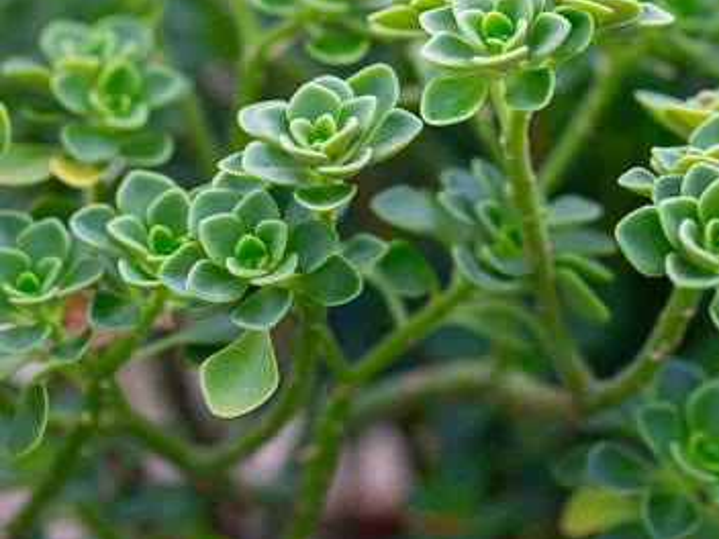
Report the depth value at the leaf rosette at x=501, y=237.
55.9 cm

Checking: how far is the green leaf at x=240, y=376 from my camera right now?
51.6 cm

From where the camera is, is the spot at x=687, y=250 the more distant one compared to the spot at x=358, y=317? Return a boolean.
False

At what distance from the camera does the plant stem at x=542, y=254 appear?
54.7 cm

